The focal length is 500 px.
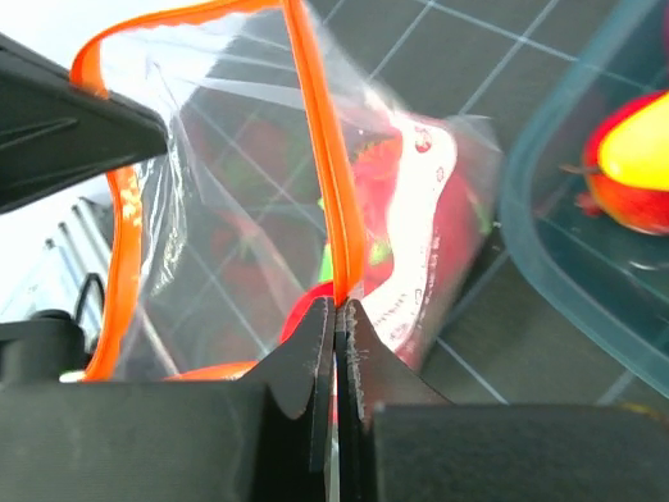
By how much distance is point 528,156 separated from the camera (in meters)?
0.271

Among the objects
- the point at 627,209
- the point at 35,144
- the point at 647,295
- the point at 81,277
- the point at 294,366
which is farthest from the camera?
the point at 81,277

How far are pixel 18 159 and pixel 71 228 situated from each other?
0.504 m

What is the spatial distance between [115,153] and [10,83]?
4.4 centimetres

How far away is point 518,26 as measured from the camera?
389 mm

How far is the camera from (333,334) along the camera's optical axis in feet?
0.399

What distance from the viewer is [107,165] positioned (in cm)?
21.3

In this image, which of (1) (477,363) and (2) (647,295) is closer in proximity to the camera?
(2) (647,295)

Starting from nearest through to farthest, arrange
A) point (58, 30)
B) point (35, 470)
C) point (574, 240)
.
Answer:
point (35, 470) < point (574, 240) < point (58, 30)

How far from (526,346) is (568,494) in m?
0.308

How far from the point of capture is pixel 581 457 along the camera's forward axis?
31mm

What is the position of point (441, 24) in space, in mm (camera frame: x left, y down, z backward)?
(-93, -196, -431)

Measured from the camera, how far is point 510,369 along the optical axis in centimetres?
31.5

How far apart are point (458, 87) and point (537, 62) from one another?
2.43 inches

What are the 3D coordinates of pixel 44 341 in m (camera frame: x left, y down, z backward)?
(0.219, 0.068, -0.380)

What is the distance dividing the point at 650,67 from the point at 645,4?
0.045m

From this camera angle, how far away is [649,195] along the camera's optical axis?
0.243m

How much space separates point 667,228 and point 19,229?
2.319 ft

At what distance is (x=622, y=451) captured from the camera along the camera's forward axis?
3.1 centimetres

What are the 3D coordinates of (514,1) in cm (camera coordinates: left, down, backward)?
(-14.5, -20.1, -39.9)

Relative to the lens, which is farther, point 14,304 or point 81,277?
point 14,304

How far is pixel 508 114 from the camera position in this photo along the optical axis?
371 millimetres

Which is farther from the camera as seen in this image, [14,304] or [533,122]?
[14,304]
